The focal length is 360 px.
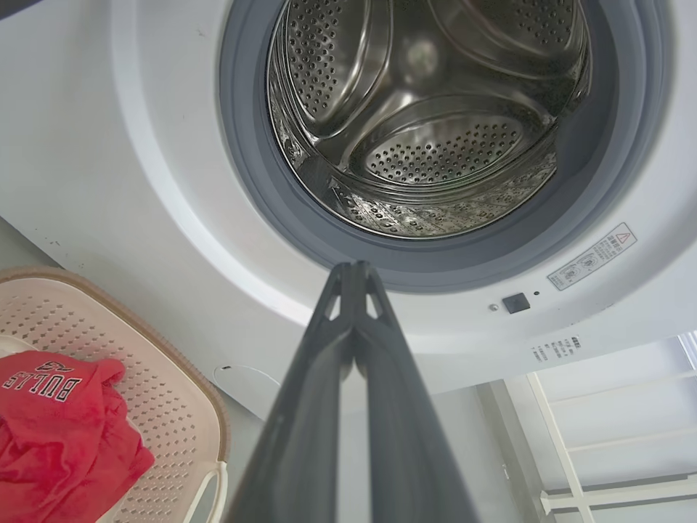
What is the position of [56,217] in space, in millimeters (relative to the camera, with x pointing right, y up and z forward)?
(-327, 49, 400)

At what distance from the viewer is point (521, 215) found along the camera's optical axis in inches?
14.08

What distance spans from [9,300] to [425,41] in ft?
2.102

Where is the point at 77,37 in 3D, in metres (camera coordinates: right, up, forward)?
(-0.212, 0.175, 0.269)

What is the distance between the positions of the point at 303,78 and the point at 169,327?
0.484 m

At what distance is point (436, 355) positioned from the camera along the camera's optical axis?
0.416m

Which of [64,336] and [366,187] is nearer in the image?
[64,336]

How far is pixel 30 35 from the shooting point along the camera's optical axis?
0.902ft

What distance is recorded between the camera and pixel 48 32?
271 millimetres

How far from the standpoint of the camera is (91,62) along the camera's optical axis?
279mm

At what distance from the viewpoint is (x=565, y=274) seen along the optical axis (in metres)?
0.342

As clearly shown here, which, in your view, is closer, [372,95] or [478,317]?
[478,317]

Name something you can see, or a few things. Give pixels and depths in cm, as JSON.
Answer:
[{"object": "basket", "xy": [181, 407], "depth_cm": 43.6}, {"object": "clothes", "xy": [35, 428], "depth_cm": 30.0}]

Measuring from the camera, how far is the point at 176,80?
0.975ft

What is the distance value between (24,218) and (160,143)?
0.733 ft

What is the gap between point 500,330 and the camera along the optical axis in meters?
0.394

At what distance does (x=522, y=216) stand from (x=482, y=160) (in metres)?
0.381
